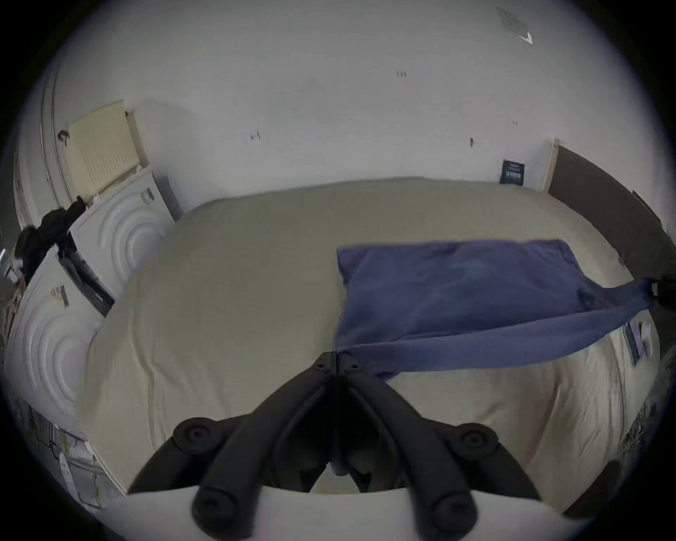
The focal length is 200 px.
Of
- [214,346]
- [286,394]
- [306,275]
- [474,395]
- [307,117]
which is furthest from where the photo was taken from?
[307,117]

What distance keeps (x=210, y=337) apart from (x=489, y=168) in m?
1.26

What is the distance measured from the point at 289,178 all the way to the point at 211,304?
27.72 inches

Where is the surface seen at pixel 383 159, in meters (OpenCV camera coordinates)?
(0.196, -0.491, 0.774)

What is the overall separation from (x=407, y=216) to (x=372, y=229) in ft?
0.41

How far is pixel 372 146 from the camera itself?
0.74m

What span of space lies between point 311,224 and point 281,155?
48.8 centimetres

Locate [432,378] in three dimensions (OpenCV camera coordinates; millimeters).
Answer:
(125, 142, 220)

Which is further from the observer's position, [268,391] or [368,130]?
[368,130]

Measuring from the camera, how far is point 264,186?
2.856 feet

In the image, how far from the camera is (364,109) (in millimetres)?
627

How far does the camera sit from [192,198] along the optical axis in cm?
89.3

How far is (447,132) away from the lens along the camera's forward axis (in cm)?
65.5

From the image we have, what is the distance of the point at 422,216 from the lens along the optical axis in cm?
51.2

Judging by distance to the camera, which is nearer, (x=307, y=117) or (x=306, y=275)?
(x=306, y=275)

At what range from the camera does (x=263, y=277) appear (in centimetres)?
39.6

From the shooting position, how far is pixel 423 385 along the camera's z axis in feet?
0.71

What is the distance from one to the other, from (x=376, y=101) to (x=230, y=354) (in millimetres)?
936

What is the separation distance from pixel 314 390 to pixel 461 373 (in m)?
0.24

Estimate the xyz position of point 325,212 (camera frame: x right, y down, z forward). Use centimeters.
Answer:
(-3.9, -17.9, 58.5)

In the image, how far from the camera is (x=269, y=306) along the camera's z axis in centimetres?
33.8

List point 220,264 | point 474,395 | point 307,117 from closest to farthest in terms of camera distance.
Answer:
1. point 474,395
2. point 220,264
3. point 307,117

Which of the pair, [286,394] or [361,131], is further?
[361,131]
